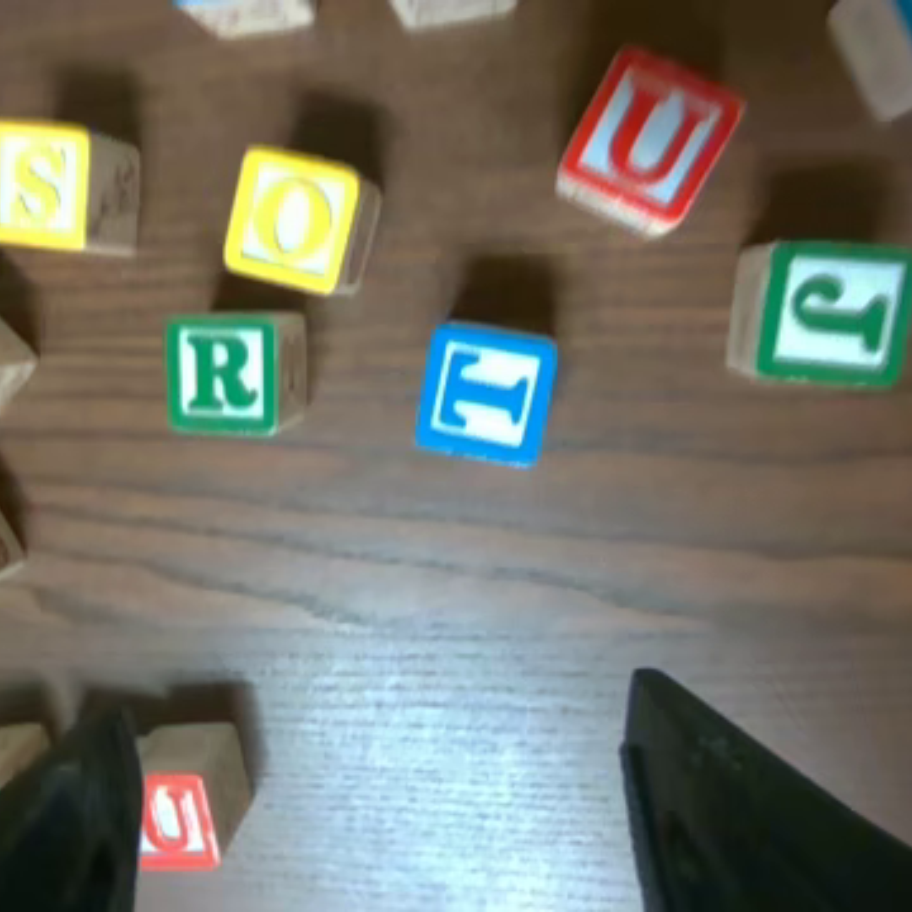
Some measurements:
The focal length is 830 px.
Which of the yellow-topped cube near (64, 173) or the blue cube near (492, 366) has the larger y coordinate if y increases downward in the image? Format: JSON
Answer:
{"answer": "the blue cube"}
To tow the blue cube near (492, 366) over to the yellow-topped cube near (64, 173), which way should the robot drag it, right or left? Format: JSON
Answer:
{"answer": "left"}
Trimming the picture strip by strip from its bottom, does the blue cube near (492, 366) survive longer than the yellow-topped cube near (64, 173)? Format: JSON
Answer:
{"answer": "no"}
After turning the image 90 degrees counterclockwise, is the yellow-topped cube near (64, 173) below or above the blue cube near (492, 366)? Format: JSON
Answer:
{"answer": "below"}
